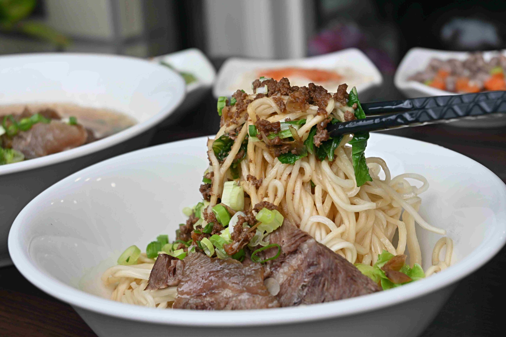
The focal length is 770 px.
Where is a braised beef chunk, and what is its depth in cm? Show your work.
Position in the image: (312, 270)
Edge pixels: (263, 251), (377, 290)
Size in pixels = √((377 − 263)² + (290 − 251)²) = 120 px
True size ≈ 4.3 cm
Distance from the camera = focal length × true size ÷ size in pixels = 770 × 4.3 ÷ 120 = 27.6 cm
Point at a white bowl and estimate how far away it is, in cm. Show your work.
Position in the image: (319, 61)
Edge pixels: (218, 73), (376, 68)
Size in pixels = √((376 − 218)² + (73 − 68)²) = 158 px
True size ≈ 13.1 cm
Distance from the camera = focal length × true size ÷ size in pixels = 770 × 13.1 ÷ 158 = 63.8 cm
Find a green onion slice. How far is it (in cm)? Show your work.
Position in the image: (263, 248)
Edge pixels: (251, 259), (281, 247)
Size in pixels = √((281 − 251)² + (259 − 247)²) = 32 px
True size ≈ 1.2 cm
Distance from the camera = focal length × true size ÷ size in pixels = 770 × 1.2 ÷ 32 = 28.9 cm
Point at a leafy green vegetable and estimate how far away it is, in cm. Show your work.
Position in the image: (359, 143)
Edge pixels: (354, 87), (362, 184)
Size in pixels = √((362 − 354)² + (184 − 87)²) = 97 px
True size ≈ 3.8 cm
Distance from the camera = focal length × true size ÷ size in pixels = 770 × 3.8 ÷ 97 = 30.2 cm
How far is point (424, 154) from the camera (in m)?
0.33
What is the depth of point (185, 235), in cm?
32.7
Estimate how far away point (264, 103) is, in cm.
30.4
